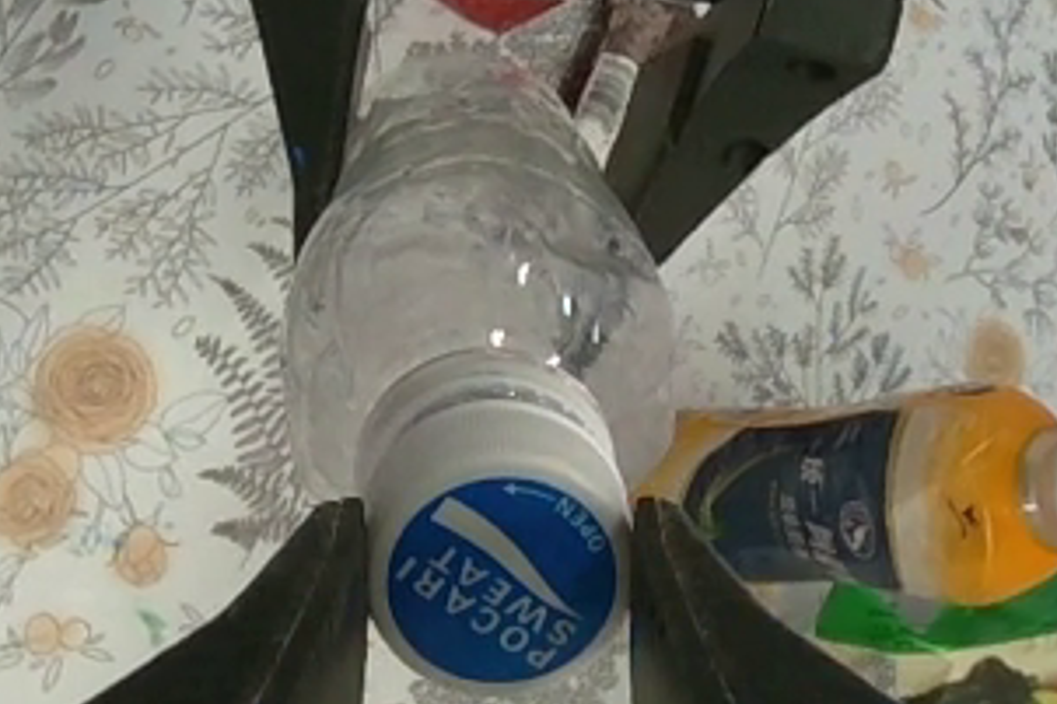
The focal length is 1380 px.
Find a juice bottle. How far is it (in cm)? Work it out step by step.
Location: (953, 499)
Endpoints: (911, 397), (911, 593)
Size in pixels = 593 - 397 = 196 px
Physical size: about 5.7 cm
Distance from the camera = focal length * physical size / size in pixels = 1380 * 5.7 / 196 = 40.1 cm
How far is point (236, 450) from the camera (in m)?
0.47
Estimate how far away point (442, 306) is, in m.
0.18
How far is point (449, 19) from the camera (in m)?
0.52
